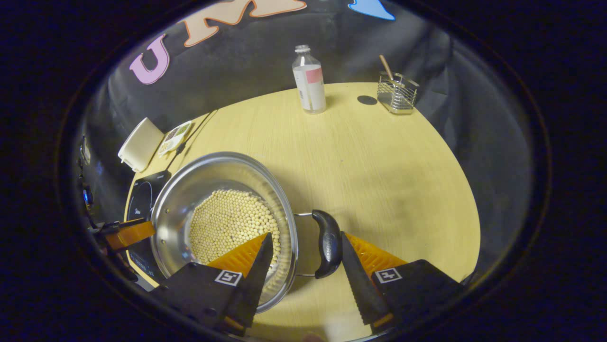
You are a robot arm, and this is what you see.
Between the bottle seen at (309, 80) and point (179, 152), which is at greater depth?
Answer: point (179, 152)
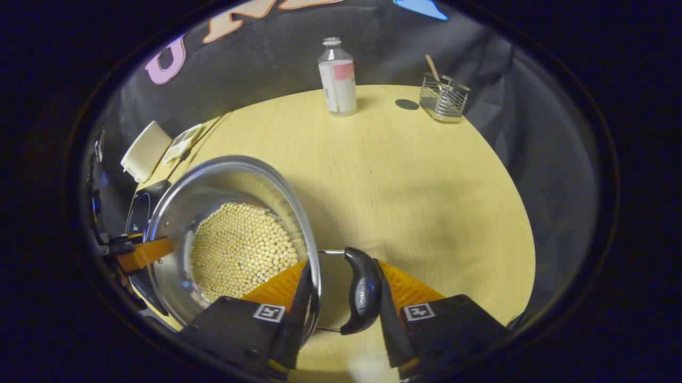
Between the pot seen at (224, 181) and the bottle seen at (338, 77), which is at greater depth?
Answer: bottle
